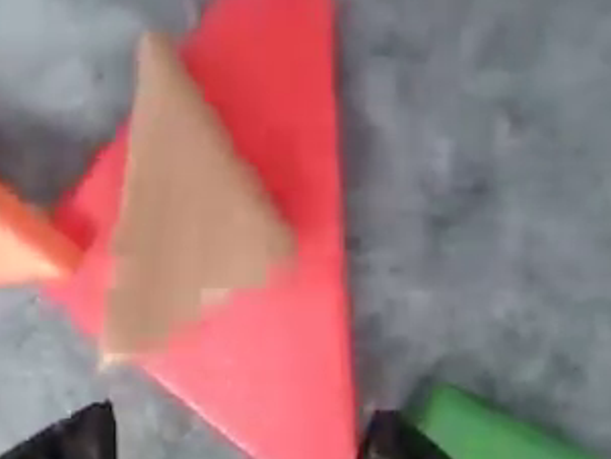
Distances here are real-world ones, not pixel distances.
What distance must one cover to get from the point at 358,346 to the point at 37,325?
0.052m

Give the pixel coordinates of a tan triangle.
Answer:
[179, 218]

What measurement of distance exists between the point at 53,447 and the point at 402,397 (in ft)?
0.208

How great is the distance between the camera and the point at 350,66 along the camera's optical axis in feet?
0.432

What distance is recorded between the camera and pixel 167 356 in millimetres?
144

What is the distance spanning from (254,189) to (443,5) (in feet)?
0.114

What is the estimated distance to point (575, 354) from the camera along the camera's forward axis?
15.2 centimetres

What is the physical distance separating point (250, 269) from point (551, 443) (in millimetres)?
60

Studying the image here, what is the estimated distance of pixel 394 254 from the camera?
14.3 centimetres

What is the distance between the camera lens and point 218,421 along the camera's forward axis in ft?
0.490

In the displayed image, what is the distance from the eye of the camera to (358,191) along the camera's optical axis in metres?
0.139

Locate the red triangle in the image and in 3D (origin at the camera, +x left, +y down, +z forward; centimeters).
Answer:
(283, 309), at (0.3, 1.2, 14.2)

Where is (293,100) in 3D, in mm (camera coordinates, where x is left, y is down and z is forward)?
(2, -18, 128)

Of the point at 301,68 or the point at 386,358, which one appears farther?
the point at 386,358

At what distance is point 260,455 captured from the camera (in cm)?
15.2

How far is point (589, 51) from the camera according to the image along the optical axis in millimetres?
134

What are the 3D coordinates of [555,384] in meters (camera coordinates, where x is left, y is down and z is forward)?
(-0.039, 0.025, 0.154)

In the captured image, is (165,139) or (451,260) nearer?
(165,139)
